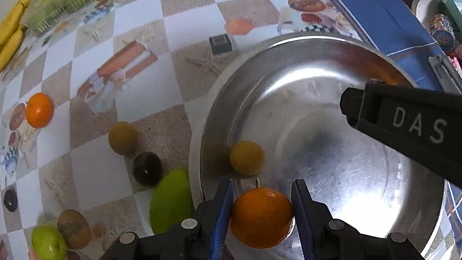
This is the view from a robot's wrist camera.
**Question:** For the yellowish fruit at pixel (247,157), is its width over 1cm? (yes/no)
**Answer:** yes

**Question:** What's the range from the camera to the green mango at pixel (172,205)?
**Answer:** 12cm

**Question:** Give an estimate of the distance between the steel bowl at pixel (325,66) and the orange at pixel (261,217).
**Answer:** 16cm

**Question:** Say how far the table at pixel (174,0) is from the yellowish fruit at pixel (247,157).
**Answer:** 22cm

